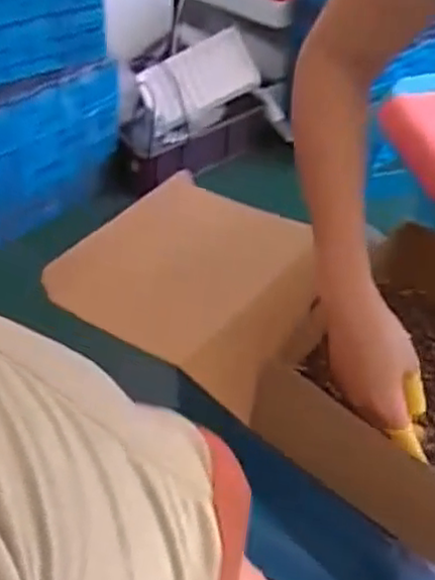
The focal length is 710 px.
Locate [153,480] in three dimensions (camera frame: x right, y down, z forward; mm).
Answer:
(-24, 71, 264)

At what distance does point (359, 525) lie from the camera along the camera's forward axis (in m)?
0.59

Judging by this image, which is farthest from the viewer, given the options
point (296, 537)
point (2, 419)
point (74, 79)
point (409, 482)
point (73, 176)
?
point (73, 176)

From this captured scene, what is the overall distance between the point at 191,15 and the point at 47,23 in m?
0.86

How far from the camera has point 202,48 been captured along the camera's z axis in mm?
1979

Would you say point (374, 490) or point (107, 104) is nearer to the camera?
point (374, 490)

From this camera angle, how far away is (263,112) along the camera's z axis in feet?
6.18

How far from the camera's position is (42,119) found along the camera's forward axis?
1645 mm

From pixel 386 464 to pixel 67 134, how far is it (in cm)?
137.4

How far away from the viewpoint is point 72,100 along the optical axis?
1.64m

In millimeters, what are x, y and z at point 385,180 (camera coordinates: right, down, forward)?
(341, -223, 1469)

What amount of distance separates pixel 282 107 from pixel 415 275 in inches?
52.54

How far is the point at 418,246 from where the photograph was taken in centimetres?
68.6

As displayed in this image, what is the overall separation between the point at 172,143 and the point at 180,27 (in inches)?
20.14

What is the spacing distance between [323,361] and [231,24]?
1.65 m

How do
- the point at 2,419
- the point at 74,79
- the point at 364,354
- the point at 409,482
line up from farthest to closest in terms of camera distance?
the point at 74,79 > the point at 364,354 > the point at 409,482 > the point at 2,419

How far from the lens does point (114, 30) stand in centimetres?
278.8

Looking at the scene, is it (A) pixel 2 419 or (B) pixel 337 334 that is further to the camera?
(B) pixel 337 334

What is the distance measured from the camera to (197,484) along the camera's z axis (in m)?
0.28

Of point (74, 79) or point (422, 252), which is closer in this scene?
point (422, 252)

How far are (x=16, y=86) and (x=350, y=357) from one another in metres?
1.21

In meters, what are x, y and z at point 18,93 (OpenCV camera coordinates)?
(-0.429, -0.424, 1.544)

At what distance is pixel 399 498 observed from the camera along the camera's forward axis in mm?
532
